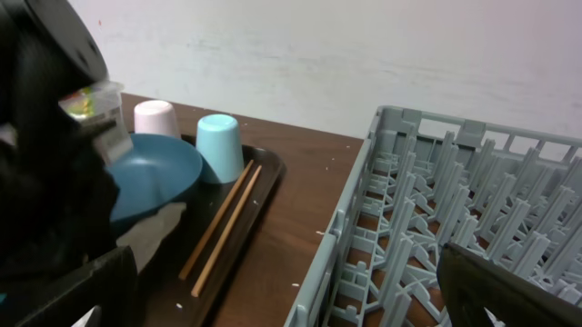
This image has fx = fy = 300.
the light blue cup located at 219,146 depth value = 0.407 metres
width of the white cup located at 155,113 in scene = 0.059 metres
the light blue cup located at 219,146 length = 0.100 metres
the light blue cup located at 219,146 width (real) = 0.060 metres
